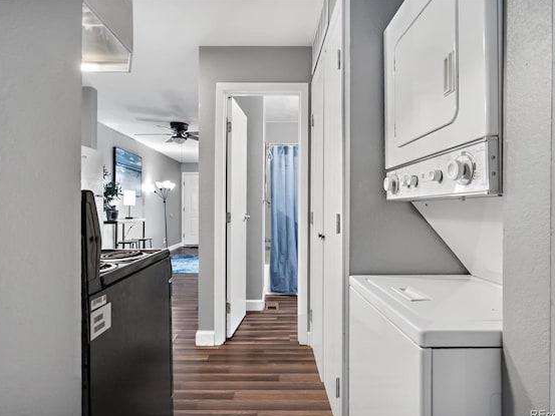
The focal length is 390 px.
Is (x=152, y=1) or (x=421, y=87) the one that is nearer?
(x=421, y=87)

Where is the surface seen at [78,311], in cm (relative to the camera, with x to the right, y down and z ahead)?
(-42, 22, 82)

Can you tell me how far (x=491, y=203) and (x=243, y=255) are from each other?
112 inches

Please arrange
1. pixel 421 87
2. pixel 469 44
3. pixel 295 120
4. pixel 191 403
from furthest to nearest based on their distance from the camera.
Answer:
pixel 295 120, pixel 191 403, pixel 421 87, pixel 469 44

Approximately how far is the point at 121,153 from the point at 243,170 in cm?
435

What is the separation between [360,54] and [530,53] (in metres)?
0.89

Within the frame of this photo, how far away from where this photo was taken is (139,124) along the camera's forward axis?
6.52m

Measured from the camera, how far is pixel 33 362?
66 centimetres

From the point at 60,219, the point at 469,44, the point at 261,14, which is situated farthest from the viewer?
the point at 261,14

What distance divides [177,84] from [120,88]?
743 mm

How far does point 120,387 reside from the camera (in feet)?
3.86

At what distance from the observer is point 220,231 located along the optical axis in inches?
122

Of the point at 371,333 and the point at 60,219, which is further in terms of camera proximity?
the point at 371,333

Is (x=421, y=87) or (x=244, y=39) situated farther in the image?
(x=244, y=39)

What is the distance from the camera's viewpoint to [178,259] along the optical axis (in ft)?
26.7

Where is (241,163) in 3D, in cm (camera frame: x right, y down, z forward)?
(-33, -41, 359)

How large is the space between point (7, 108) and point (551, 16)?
35.7 inches

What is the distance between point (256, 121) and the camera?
4271 millimetres

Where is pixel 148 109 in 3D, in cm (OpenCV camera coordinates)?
(-182, -139, 549)

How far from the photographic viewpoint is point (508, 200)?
0.80 m

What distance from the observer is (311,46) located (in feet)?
10.3

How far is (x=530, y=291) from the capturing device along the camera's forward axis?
2.38 feet

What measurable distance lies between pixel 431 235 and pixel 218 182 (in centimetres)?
193
